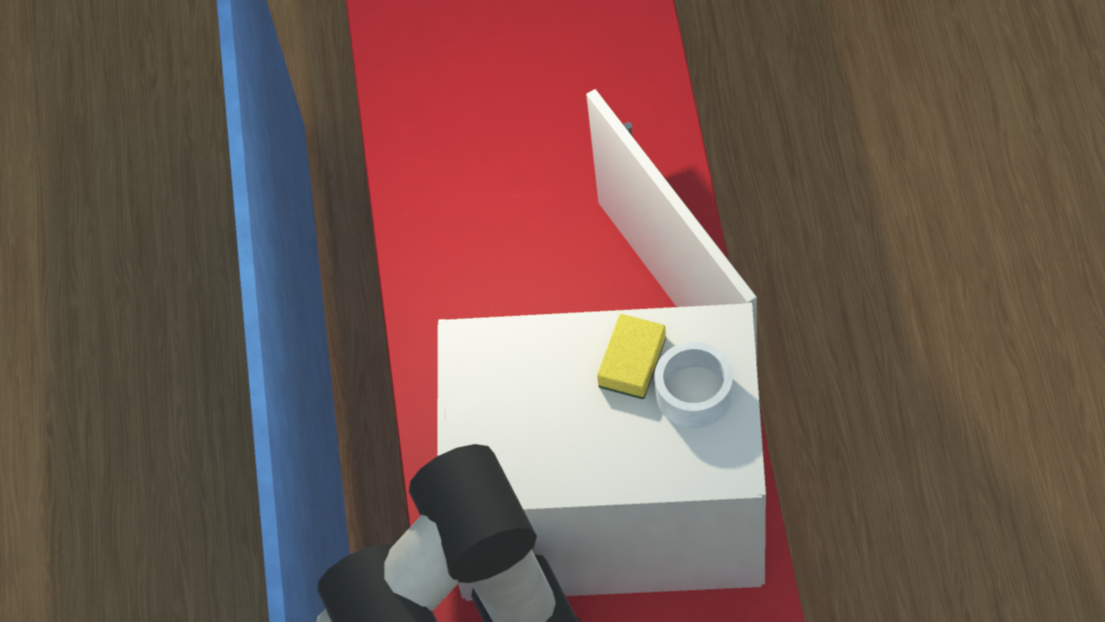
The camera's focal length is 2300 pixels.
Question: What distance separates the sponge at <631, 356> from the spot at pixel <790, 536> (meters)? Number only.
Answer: 1.04

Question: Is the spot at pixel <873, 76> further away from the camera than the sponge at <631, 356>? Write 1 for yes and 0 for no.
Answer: 1

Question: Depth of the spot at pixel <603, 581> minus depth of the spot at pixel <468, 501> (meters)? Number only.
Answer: 0.49

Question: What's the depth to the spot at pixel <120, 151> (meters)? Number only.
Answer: 4.32

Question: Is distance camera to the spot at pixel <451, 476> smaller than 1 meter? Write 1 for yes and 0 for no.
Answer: 0

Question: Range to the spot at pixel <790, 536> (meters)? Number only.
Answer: 3.84

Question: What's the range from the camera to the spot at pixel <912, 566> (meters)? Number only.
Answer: 3.79

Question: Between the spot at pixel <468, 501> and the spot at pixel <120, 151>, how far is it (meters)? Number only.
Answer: 1.98

